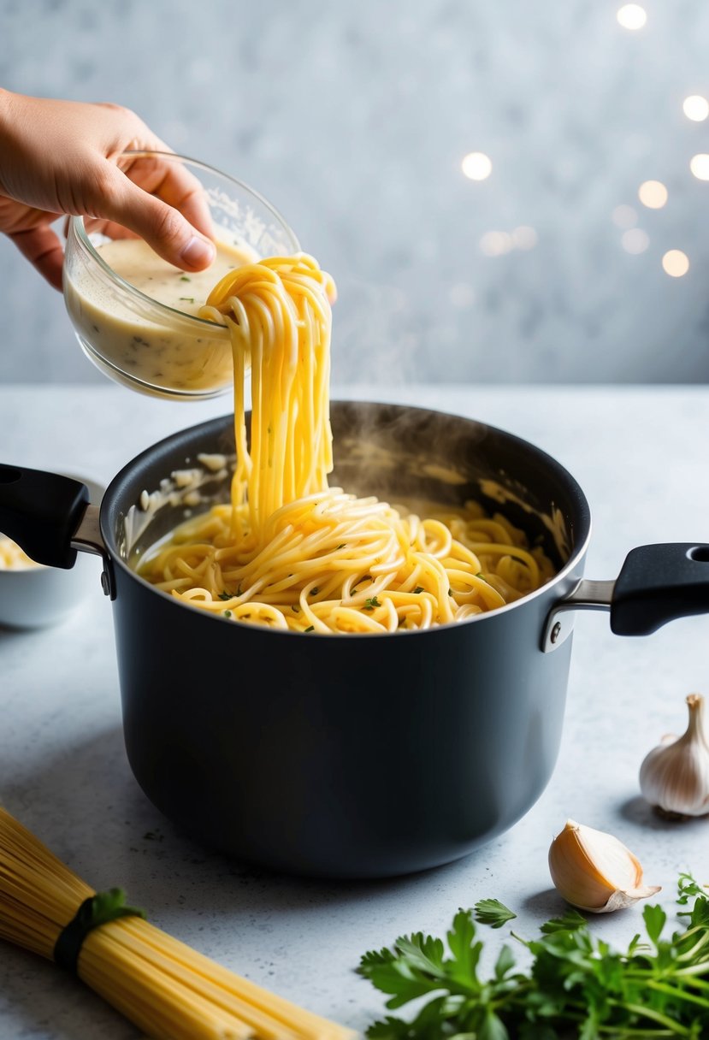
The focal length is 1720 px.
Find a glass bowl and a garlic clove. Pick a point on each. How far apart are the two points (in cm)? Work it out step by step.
Glass bowl: pixel (150, 322), depth ≈ 67.7 cm
Garlic clove: pixel (596, 870), depth ≈ 63.2 cm
Gap in the image plane ≈ 26.7 cm
Depth gap = 67.7 - 63.2 = 4.5 cm
Total distance = sqrt(gap in the image plane^2 + depth gap^2) = sqrt(26.7^2 + 4.5^2) = 27.1 cm
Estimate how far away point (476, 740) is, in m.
0.619
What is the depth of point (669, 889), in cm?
65.9
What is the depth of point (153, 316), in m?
0.667
